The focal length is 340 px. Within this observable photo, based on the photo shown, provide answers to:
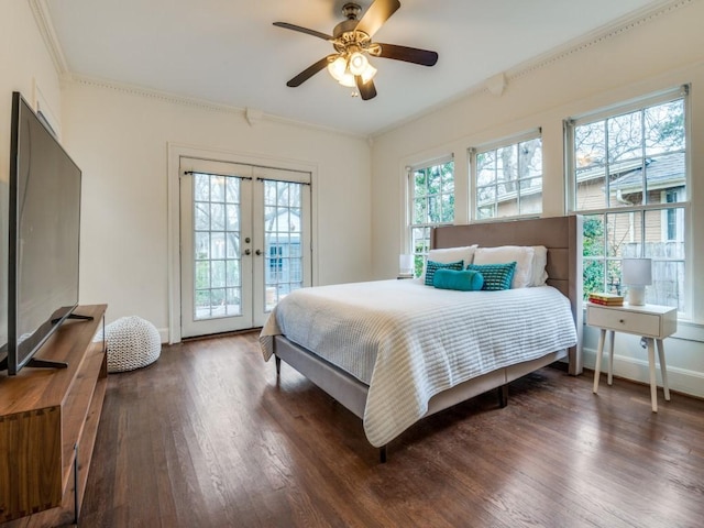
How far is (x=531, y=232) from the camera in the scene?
304cm

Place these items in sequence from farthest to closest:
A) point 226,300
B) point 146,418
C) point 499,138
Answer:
point 226,300 > point 499,138 > point 146,418

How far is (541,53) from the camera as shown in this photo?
2990 millimetres

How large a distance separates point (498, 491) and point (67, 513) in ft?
5.60

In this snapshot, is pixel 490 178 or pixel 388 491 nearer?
pixel 388 491

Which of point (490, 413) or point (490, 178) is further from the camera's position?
point (490, 178)

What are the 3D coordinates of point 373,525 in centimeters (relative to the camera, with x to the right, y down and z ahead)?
(8, 98, 129)

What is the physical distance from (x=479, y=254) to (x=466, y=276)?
1.74 ft

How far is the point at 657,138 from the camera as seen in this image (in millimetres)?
2543

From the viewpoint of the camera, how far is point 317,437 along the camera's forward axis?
6.21 feet

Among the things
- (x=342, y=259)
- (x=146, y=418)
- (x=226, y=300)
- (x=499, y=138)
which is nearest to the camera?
(x=146, y=418)

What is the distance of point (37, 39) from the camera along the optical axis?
2.46m

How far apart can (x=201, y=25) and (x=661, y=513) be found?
378cm

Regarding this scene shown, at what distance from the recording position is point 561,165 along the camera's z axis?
299cm

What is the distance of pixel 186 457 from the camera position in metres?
1.71

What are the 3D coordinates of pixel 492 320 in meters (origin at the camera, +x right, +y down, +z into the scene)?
(0.85, 0.34, 2.07)

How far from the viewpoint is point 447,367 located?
70.9 inches

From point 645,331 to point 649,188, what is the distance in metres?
1.13

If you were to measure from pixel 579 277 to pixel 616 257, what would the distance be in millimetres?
343

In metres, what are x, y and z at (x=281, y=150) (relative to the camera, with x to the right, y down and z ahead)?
(-0.91, -1.45, 4.38)

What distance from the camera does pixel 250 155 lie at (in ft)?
13.6

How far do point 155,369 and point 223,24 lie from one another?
2795 millimetres
